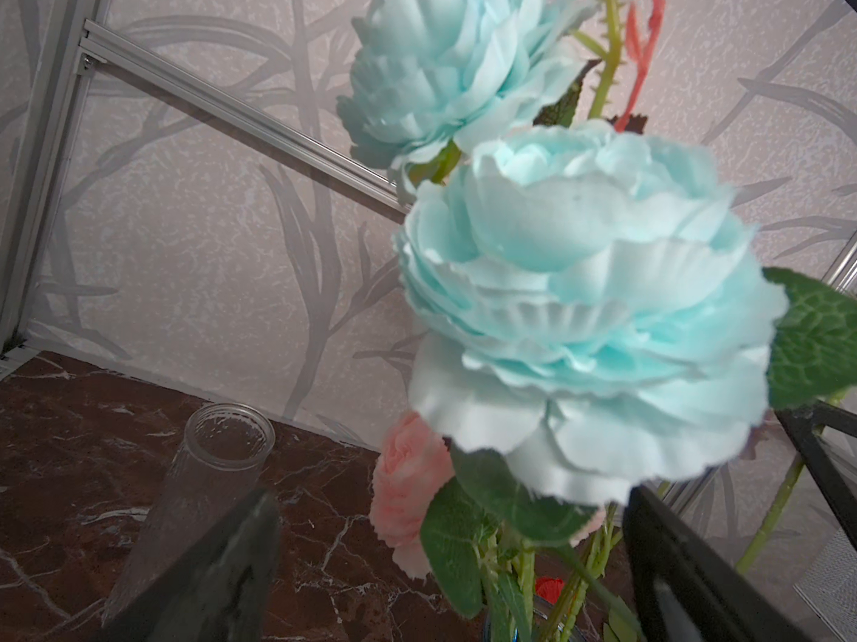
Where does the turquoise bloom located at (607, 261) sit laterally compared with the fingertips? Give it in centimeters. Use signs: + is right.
2.4
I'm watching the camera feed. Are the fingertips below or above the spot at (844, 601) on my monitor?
above
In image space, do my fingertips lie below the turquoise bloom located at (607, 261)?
yes
